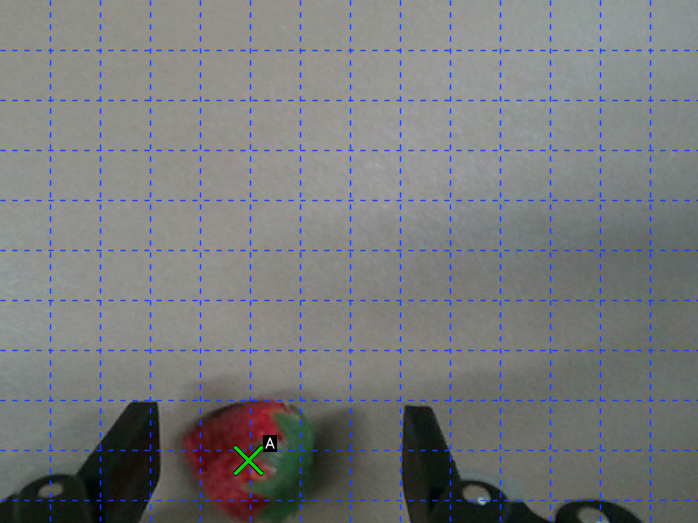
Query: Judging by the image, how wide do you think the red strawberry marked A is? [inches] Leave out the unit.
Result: 1.3
